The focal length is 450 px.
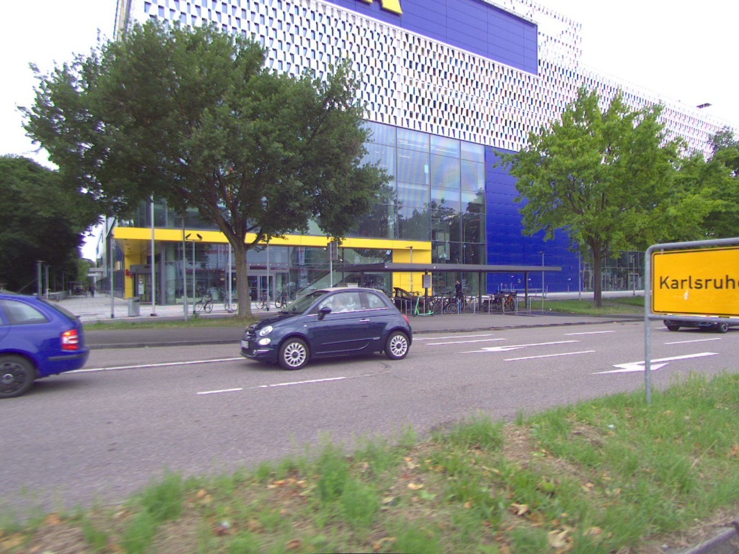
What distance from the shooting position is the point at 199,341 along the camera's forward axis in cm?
1258

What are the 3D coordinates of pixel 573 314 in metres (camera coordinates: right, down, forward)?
(10.67, 1.86, 23.84)

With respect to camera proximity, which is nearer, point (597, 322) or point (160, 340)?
point (160, 340)

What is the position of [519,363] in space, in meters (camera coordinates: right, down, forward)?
(2.70, 1.50, 8.21)

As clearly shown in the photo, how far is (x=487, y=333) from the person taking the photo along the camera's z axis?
14483 millimetres

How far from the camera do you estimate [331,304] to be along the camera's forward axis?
390 inches

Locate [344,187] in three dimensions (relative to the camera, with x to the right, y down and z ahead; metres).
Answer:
(-1.12, -3.80, 20.06)

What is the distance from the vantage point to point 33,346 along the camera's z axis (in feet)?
20.6

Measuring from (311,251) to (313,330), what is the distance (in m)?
49.8

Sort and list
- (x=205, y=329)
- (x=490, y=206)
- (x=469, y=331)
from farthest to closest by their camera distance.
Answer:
(x=490, y=206) > (x=469, y=331) > (x=205, y=329)

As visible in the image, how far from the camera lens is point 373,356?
9322 mm

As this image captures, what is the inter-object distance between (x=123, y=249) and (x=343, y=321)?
43560 mm

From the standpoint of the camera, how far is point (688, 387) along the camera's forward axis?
18.2 feet

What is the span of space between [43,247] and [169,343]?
61.9m

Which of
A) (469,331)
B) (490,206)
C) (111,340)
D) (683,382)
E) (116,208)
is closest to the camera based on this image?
(683,382)

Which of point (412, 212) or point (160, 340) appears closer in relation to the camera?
point (160, 340)

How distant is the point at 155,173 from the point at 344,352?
403 inches

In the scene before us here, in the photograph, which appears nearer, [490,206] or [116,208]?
[116,208]

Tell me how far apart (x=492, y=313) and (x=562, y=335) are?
375 inches

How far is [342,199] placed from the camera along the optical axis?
17.8 m

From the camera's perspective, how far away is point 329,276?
62.6ft

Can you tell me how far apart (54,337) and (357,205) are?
48.2 ft

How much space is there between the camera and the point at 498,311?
81.0ft
